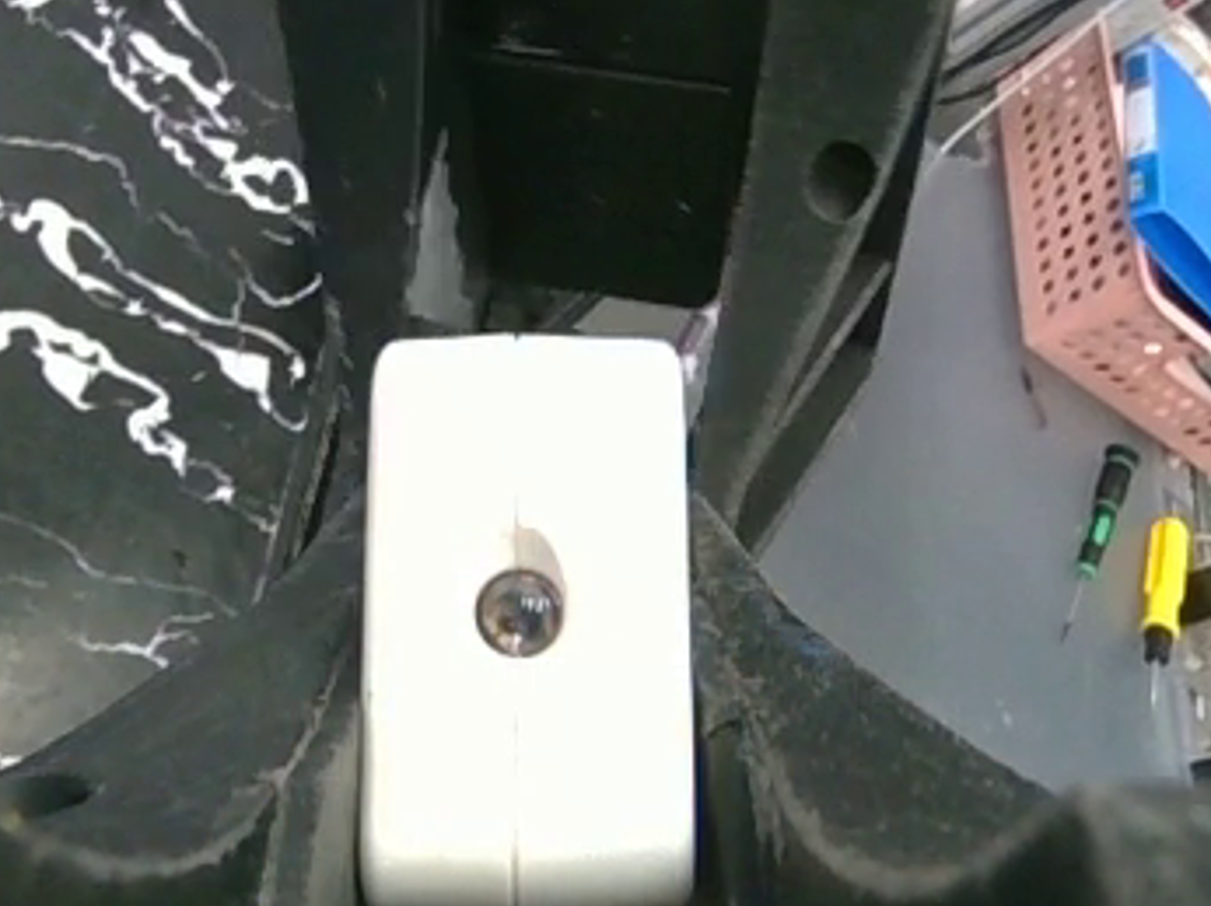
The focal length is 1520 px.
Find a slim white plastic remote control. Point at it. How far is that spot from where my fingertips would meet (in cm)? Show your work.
Where the fingertips would meet: pixel (540, 496), depth: about 14.9 cm
Slim white plastic remote control: pixel (530, 739), depth: about 9.1 cm
Forward = object depth - fingertip depth = 9.1 - 14.9 = -5.8 cm
Right of the fingertips: about 0.0 cm
Down from the fingertips: about 0.8 cm
Distance = sqrt(forward^2 + right^2 + down^2) = sqrt((-5.8)^2 + 0.0^2 + 0.8^2) = 5.9 cm
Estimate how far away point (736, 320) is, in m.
0.18
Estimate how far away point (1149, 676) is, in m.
0.78
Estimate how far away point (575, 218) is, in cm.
22.0
